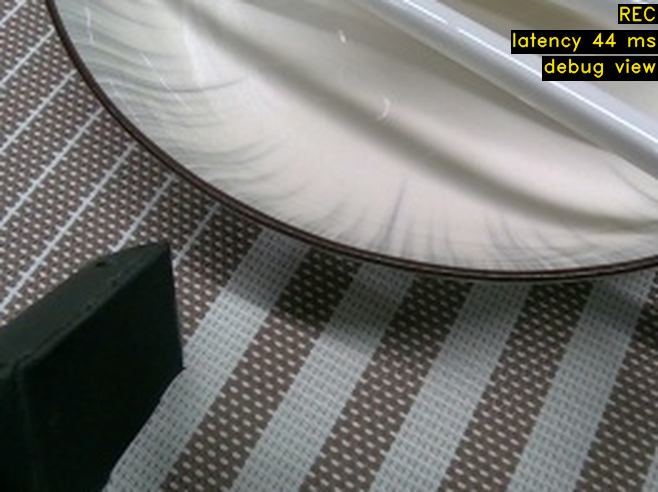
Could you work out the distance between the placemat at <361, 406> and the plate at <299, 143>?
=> 5.5 centimetres.
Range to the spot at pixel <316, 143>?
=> 11.6 centimetres.
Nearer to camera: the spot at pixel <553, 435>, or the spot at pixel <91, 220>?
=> The spot at pixel <553, 435>.
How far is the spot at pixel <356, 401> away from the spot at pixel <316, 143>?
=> 5.3 centimetres.
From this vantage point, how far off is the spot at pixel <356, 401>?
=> 10.7 centimetres.
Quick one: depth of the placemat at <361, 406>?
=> 10.6 centimetres.
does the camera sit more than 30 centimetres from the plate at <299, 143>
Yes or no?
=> No.
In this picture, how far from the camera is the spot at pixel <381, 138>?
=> 11.7 centimetres.
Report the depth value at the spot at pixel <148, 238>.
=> 12.1 centimetres.
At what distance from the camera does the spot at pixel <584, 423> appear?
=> 10.1 centimetres.
